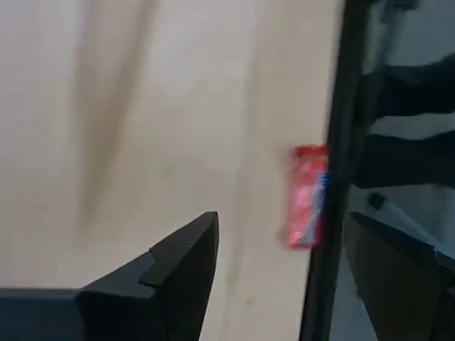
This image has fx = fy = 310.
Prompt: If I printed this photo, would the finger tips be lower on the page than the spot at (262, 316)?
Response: No.

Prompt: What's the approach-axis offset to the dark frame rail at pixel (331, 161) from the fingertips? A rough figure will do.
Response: The dark frame rail at pixel (331, 161) is 8 centimetres ahead.

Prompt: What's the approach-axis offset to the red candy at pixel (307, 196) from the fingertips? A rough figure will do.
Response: The red candy at pixel (307, 196) is 8 centimetres ahead.

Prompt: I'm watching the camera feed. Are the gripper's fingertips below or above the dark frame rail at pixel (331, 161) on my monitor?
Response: The gripper's fingertips appear below the dark frame rail at pixel (331, 161) in the photo.

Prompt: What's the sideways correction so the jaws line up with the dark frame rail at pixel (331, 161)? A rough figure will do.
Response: My estimate is 4 centimetres right.

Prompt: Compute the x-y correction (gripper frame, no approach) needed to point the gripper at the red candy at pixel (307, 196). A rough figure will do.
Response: To center the red candy at pixel (307, 196) on the tool axis, the gripper moves 2 centimetres right and 2 centimetres down.

